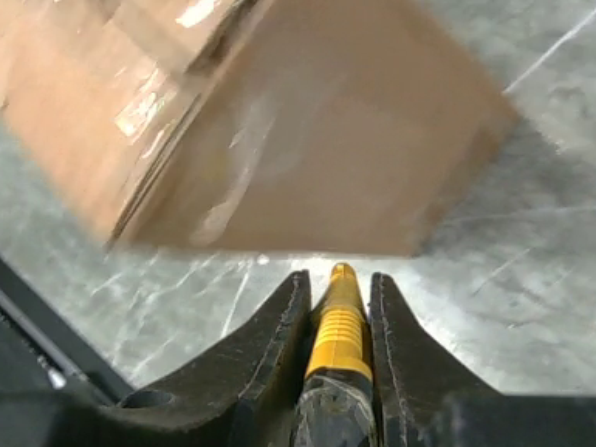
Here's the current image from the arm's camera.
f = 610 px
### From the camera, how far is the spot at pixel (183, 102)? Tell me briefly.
Depth: 5.7 inches.

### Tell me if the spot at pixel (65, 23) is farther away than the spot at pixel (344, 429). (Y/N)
Y

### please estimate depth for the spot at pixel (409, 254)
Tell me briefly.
Somewhere near 13.1 inches.

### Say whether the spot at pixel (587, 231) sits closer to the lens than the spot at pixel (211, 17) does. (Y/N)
N

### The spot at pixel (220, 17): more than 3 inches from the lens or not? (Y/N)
Y

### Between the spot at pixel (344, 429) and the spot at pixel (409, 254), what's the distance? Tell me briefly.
About 10.3 inches apart.

